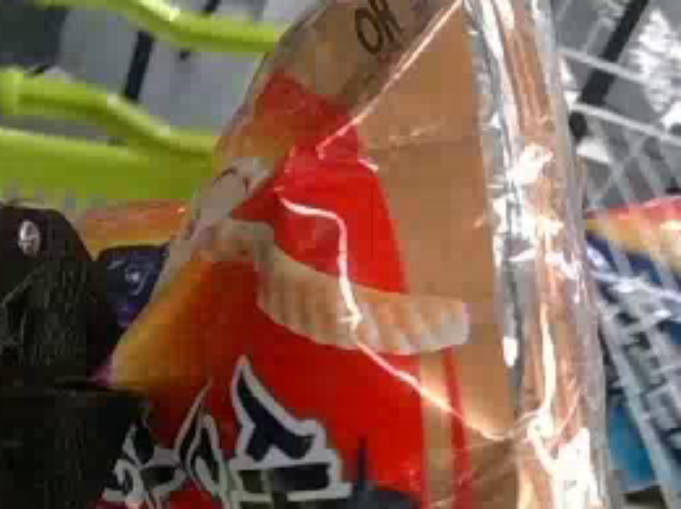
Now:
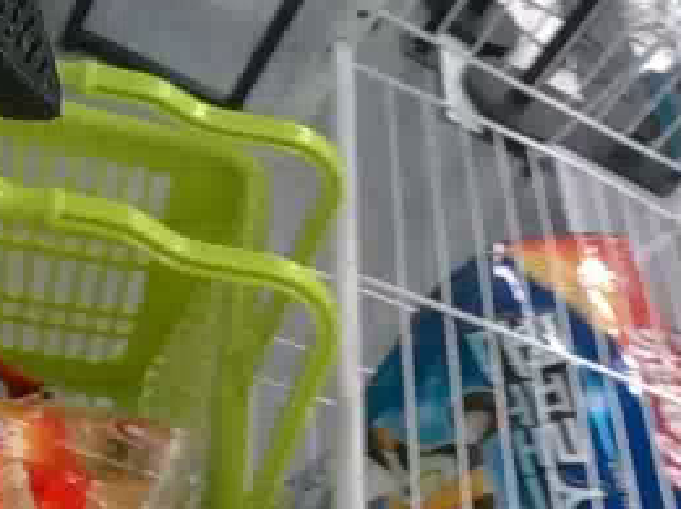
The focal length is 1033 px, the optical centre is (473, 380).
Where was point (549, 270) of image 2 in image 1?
[638, 232]
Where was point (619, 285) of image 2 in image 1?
out of view
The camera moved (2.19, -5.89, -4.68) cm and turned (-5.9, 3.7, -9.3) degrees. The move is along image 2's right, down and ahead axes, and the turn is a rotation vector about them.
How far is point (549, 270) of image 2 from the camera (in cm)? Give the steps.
Match in image 1: (638, 232)
Lens distortion: small
With the camera's turn undone = (638, 232) rotated by (5.9, -3.7, 9.3) degrees = (603, 147)
Parallax in y = 147 - 270 = -123 px
Pixels from centre = 147 - 380 = -233 px
Depth = (focal length * move down - pixels from centre * move ahead) / parallax = (1033 * (-5.89) - (-233) * (-4.68)) / (-123) = (-6084.37 - 1090.44) / (-123) = -7174.81 / (-123) = 58.3 cm
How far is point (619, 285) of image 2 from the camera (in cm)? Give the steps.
Match in image 1: out of view, so can't triangulate
Estimated depth: about 60.3 cm
